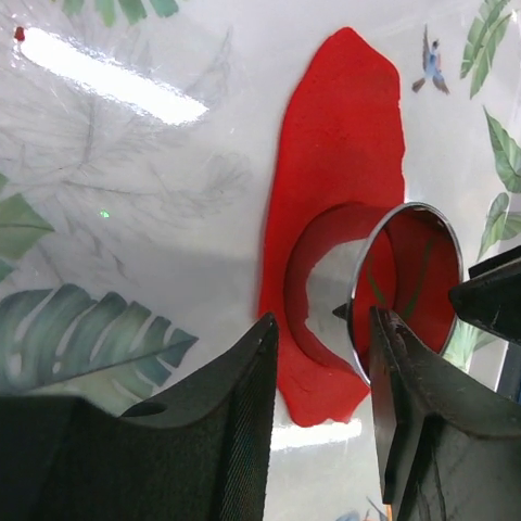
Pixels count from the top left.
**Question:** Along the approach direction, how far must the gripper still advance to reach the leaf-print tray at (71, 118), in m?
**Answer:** 0.023 m

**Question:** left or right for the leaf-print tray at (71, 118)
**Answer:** left

